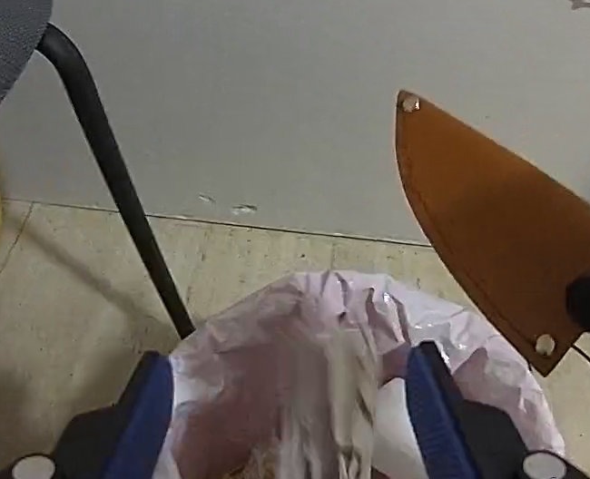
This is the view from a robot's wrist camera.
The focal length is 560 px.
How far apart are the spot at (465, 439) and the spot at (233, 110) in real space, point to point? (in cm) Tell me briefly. 58.3 centimetres
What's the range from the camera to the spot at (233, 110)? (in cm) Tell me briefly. 63.1 centimetres.
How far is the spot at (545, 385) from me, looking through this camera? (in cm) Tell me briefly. About 65.8 centimetres from the camera.
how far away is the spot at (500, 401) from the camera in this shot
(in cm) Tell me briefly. Around 35.7 centimetres.
